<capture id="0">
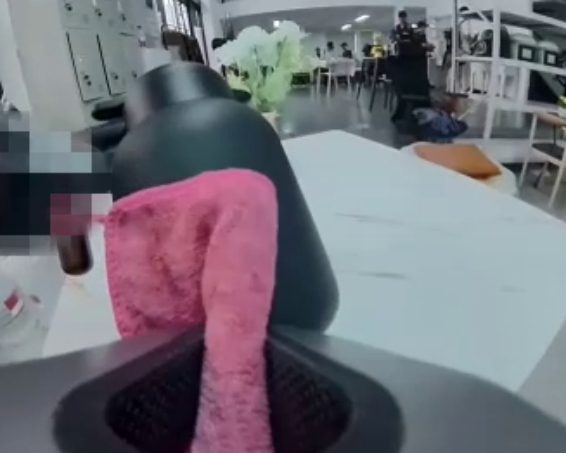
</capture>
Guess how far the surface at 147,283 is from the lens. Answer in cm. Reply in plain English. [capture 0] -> 10.3 cm.
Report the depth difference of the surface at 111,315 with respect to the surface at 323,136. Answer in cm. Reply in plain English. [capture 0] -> Estimated -52.6 cm.
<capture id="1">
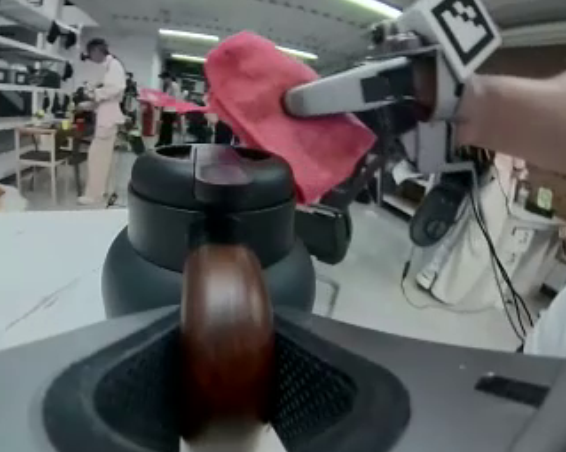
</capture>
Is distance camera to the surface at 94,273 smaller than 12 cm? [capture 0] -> no
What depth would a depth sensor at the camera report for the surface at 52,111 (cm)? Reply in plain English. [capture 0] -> Roughly 109.4 cm from the viewpoint.
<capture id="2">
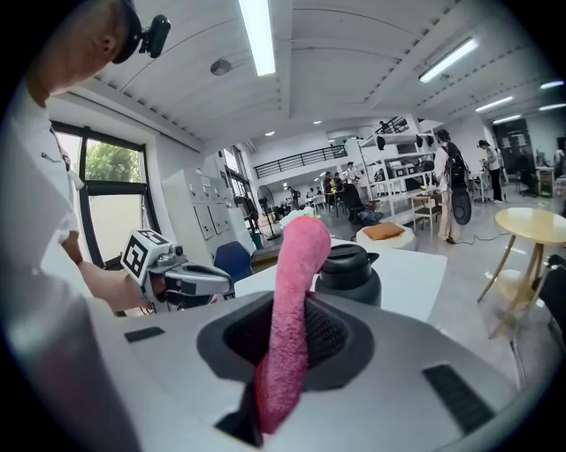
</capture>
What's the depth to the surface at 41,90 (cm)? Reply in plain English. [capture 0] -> It's about 101.6 cm away.
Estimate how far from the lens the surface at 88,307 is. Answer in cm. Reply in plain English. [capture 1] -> 26.9 cm or so.
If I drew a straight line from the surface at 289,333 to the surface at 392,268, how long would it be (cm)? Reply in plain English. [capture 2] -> I get 53.7 cm.
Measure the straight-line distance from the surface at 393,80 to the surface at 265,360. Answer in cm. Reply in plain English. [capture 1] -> The distance is about 21.0 cm.
